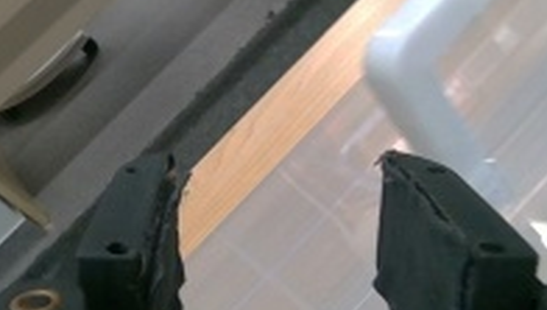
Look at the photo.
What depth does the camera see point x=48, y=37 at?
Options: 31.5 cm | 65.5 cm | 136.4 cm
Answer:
136.4 cm
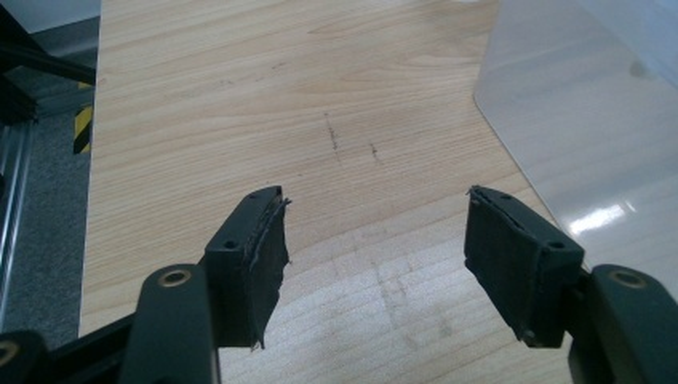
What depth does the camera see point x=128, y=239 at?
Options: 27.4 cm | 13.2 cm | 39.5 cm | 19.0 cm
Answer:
19.0 cm
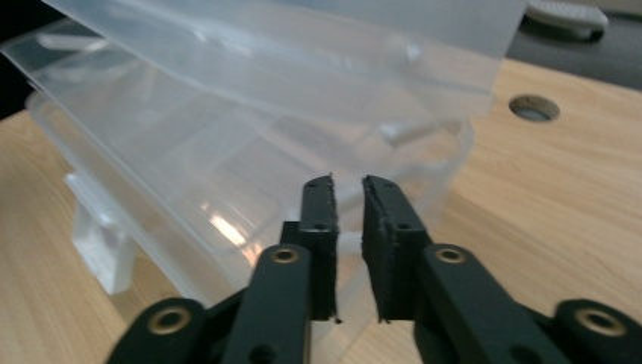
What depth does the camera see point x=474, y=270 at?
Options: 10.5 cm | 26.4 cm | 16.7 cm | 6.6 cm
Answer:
6.6 cm
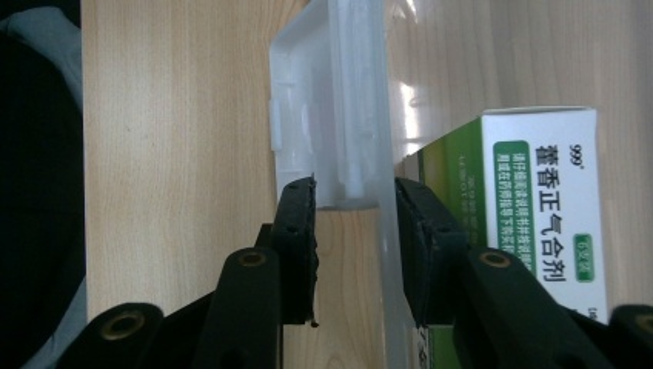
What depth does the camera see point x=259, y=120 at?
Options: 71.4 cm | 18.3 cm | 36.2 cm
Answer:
18.3 cm
